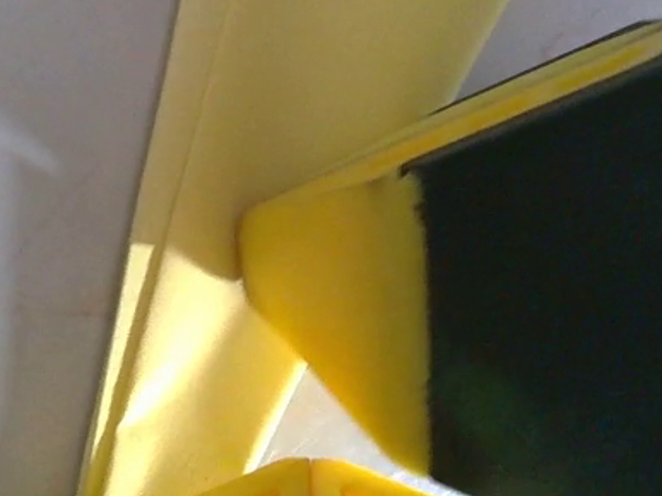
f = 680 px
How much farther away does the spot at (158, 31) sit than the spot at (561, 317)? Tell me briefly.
Estimated 2.6 cm.
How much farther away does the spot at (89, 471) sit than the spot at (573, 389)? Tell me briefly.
Estimated 2.4 cm.
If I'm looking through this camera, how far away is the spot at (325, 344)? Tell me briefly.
It's about 8.3 cm away.
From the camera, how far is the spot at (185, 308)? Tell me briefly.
Estimated at 9.5 cm.
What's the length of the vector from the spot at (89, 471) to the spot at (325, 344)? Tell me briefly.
That's roughly 3.6 cm.
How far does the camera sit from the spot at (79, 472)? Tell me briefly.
The camera is 8.6 cm from the spot at (79, 472).
